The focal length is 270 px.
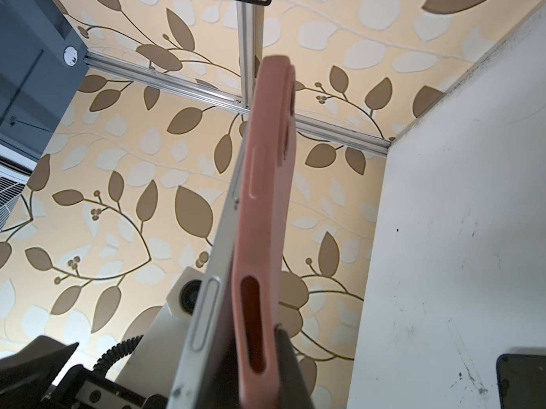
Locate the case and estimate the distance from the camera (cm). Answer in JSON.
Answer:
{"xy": [262, 225], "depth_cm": 7.3}

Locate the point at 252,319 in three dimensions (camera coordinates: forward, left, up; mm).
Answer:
(72, 6, -28)

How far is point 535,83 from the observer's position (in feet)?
1.104

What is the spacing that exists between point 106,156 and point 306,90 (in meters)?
0.593

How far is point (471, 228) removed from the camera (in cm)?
37.8

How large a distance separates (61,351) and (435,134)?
612 mm

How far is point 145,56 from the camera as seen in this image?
0.744m

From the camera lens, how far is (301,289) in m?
0.718

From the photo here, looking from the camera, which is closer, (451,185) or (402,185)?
(451,185)

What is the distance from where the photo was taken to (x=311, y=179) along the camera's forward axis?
2.585ft

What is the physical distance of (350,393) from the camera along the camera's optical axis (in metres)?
0.593

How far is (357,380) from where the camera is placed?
1.892 ft

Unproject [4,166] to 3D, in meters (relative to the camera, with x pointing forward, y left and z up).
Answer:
(1.753, 1.851, 0.243)

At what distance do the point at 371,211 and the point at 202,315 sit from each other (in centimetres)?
76.5

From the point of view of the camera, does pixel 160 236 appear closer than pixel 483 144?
No

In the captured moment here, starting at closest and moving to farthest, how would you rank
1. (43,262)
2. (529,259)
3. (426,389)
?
(529,259) < (426,389) < (43,262)

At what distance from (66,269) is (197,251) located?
337 millimetres

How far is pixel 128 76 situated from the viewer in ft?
2.648

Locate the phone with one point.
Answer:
[212, 291]
